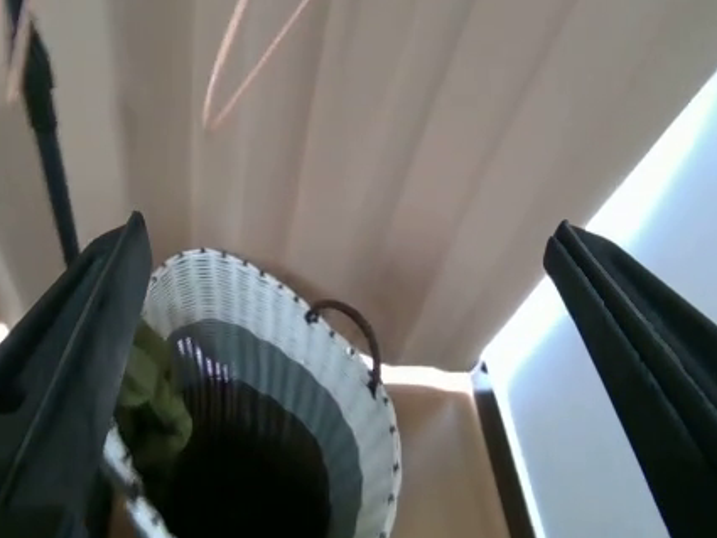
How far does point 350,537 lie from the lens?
740mm

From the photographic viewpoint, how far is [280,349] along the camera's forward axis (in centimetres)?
84.1

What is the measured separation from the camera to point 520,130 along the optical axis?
798mm

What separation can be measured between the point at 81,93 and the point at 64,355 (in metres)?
0.653

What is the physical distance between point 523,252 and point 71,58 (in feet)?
2.502

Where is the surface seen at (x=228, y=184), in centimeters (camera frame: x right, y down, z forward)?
(-19.8, -12.9, 82.4)

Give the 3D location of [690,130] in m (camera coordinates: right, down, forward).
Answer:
(0.447, -0.187, 0.770)

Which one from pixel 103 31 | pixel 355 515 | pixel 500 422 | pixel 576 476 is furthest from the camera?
pixel 500 422

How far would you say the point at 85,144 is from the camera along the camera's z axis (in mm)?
722

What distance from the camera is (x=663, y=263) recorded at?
811 millimetres

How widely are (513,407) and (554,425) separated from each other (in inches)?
5.19

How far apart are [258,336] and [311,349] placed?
119 millimetres

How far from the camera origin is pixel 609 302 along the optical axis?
0.161m

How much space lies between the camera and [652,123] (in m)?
0.779

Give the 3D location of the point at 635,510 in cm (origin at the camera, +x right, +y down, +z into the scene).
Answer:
(40.1, 35.2, 82.8)

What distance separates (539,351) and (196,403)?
647mm

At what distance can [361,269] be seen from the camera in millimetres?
1009

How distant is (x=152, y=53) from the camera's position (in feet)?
2.093

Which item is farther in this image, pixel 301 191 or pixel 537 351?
pixel 537 351

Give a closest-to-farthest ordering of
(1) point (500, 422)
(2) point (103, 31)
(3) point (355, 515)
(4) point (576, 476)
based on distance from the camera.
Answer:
(2) point (103, 31)
(3) point (355, 515)
(4) point (576, 476)
(1) point (500, 422)

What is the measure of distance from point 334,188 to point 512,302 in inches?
18.01

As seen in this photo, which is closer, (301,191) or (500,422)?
(301,191)

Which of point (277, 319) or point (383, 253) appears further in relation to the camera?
point (383, 253)
